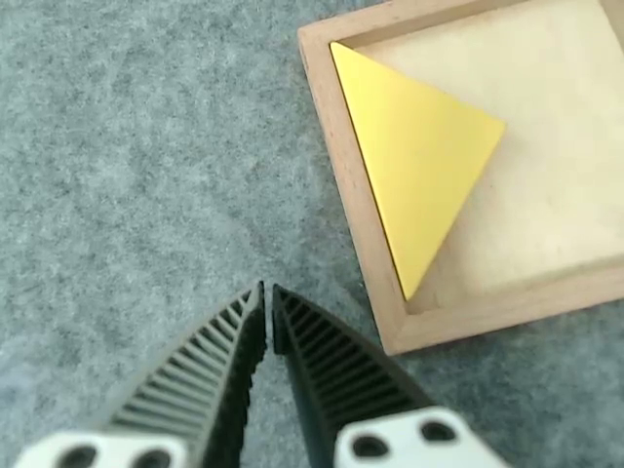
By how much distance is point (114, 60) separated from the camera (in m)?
0.16

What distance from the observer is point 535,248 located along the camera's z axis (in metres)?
0.13

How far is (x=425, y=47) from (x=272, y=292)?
9.8 centimetres

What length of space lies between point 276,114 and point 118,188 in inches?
2.38

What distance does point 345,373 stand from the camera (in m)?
0.09

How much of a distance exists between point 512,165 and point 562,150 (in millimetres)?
16

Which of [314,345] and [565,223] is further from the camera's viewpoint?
[565,223]

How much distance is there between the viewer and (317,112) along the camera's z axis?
0.493 ft

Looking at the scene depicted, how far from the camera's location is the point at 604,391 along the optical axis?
124 millimetres

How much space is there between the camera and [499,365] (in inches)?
5.04

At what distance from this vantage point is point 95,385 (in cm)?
13.9

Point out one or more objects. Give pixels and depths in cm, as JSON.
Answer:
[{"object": "yellow triangle", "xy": [415, 145], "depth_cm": 13.8}, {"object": "square wooden tray", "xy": [357, 194], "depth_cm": 13.9}]

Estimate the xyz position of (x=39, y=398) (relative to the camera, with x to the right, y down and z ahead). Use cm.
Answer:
(-8.6, 5.1, 14.0)

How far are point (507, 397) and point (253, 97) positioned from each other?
0.410 ft

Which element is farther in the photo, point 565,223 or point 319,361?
point 565,223

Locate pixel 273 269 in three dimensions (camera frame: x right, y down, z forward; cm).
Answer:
(-1.2, 1.0, 14.1)

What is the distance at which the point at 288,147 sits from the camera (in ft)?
0.49

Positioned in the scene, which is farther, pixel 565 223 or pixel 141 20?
pixel 141 20
